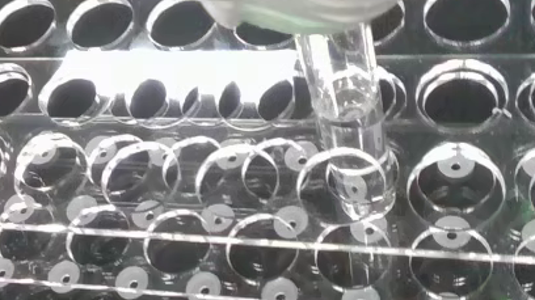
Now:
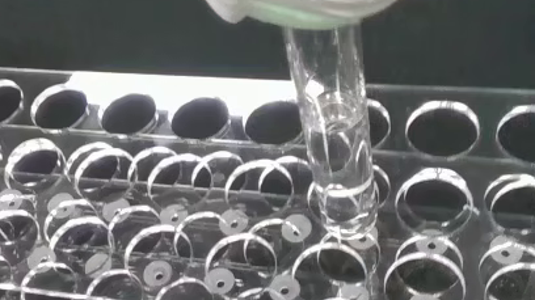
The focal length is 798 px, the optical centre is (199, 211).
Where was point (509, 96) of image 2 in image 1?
out of view
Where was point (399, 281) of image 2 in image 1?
[423, 196]
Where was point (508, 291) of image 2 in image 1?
out of view
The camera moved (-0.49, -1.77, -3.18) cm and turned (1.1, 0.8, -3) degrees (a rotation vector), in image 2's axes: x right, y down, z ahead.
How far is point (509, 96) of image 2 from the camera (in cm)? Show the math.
In image 1: out of view, so can't triangulate
Depth by eye ≈ 22.9 cm
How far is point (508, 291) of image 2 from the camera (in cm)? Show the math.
In image 1: out of view, so can't triangulate
Depth by eye ≈ 25.9 cm
